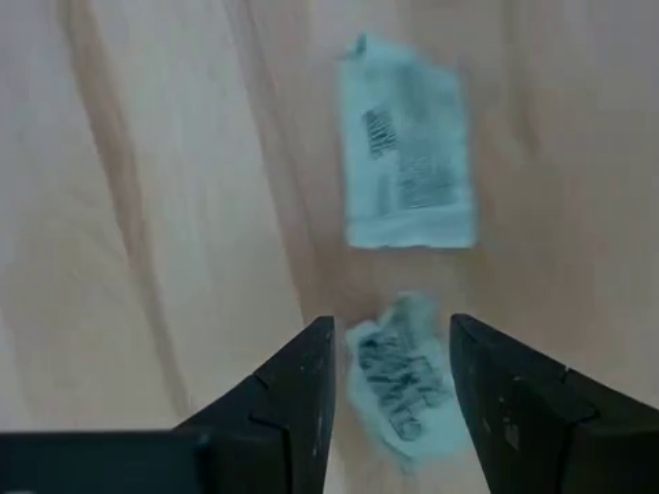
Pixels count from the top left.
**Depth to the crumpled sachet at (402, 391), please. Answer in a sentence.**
The depth of the crumpled sachet at (402, 391) is 12.4 cm.

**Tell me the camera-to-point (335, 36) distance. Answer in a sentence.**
The range from the camera to point (335, 36) is 12.0 cm.

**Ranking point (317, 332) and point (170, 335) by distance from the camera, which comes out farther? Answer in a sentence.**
Between point (317, 332) and point (170, 335), the more distant from the lens is point (170, 335).

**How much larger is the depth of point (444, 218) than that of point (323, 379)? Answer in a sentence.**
Subtracting the depth of point (323, 379) from that of point (444, 218) gives 3.7 cm.

